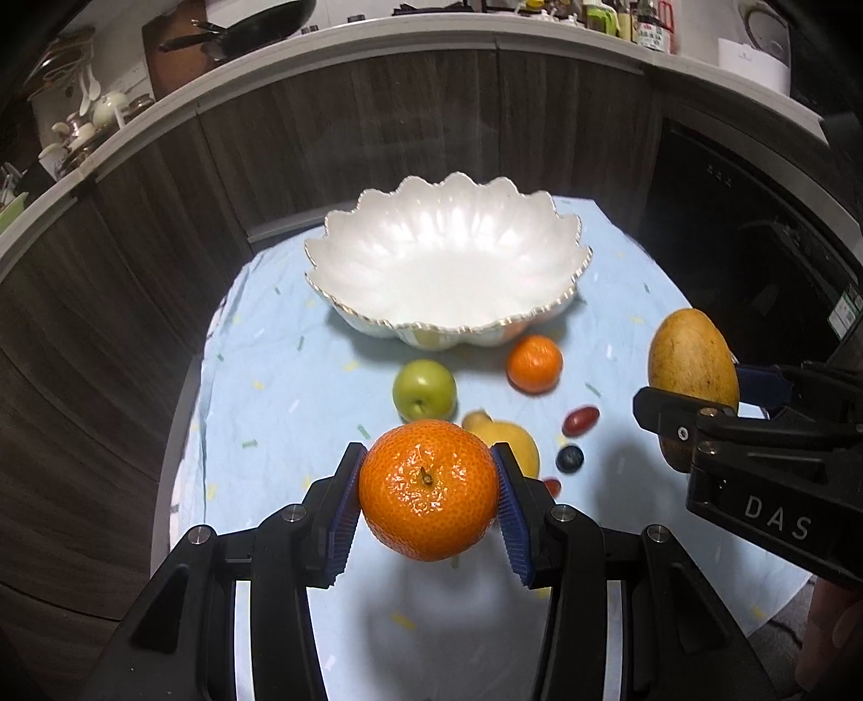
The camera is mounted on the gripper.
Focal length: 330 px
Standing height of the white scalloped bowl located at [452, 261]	6.2 cm
